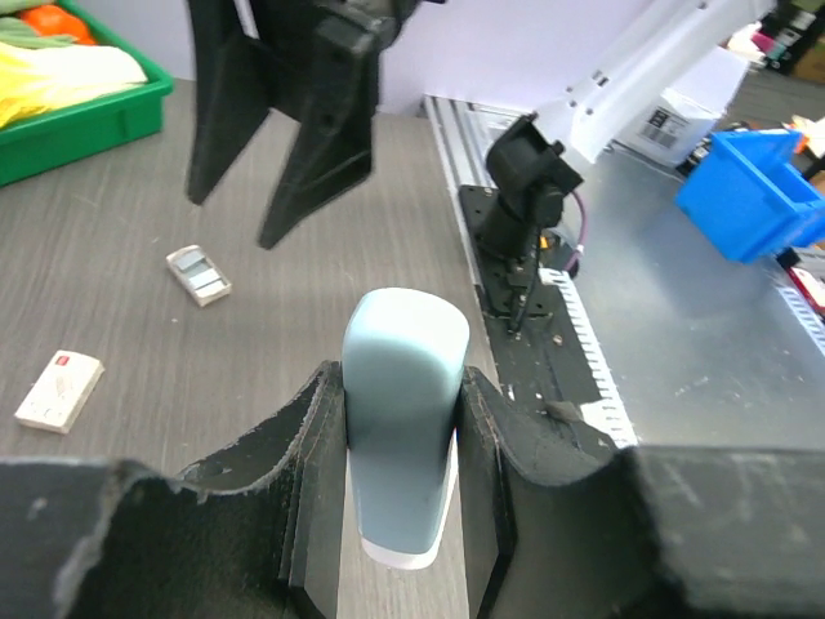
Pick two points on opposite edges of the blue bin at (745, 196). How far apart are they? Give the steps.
True size ≈ 17.3 cm
Edges: (730, 133), (766, 254)
Size in pixels = sqrt((766 - 730)^2 + (254 - 133)^2) = 126 px
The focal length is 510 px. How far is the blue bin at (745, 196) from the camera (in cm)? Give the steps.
Depth = focal length * true size / size in pixels = 510 * 17.3 / 126 = 70.0 cm
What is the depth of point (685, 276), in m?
0.658
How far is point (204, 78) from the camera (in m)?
0.254
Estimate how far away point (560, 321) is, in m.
0.546
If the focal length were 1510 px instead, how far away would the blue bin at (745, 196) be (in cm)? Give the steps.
Depth = focal length * true size / size in pixels = 1510 * 17.3 / 126 = 207.3 cm
